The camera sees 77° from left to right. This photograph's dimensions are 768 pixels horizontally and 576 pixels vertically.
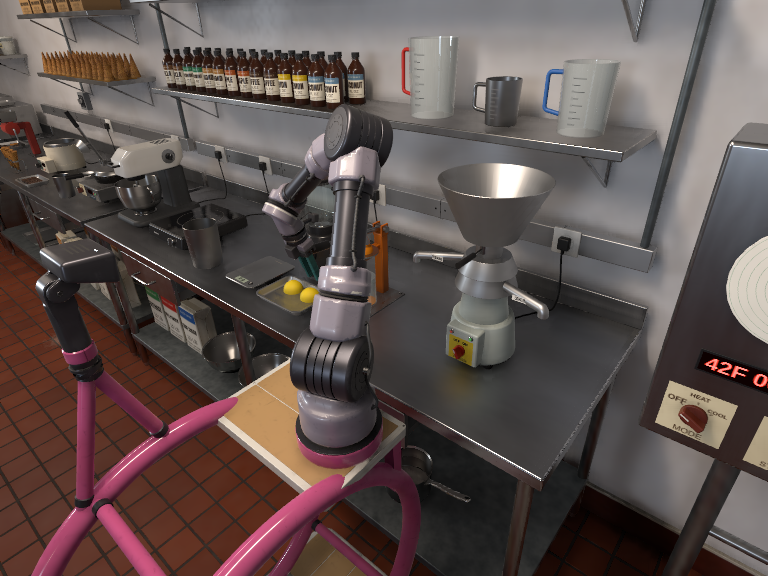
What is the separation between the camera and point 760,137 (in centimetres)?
67.7

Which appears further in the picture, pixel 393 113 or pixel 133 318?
pixel 133 318

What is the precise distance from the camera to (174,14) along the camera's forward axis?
2447 millimetres

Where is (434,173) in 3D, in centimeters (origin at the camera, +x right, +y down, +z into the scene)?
(18.8, -42.7, 178.8)

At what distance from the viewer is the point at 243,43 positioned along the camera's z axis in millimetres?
2192

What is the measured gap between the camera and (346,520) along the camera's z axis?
6.330 feet

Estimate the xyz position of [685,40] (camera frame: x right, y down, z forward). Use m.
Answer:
(0.726, -0.596, 1.154)

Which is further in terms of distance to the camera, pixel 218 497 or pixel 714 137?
pixel 218 497

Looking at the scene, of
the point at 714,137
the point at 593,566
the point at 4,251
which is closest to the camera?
the point at 714,137

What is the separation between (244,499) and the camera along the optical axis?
6.647ft

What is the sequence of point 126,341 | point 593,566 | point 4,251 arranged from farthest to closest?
point 4,251 → point 126,341 → point 593,566

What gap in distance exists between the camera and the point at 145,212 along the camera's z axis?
2.359m

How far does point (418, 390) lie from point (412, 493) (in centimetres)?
25.2

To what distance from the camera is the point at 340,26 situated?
1.800 m

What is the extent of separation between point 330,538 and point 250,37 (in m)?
2.050

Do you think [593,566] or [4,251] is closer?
[593,566]

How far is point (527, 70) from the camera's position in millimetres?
1421

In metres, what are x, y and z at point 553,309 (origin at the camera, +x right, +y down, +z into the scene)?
(0.561, 0.071, 1.588)

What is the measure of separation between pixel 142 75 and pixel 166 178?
954 millimetres

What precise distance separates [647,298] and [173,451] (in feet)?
6.891

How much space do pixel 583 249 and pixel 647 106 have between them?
1.374 ft

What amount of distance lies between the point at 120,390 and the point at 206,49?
187.1cm

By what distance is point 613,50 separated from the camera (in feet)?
4.130
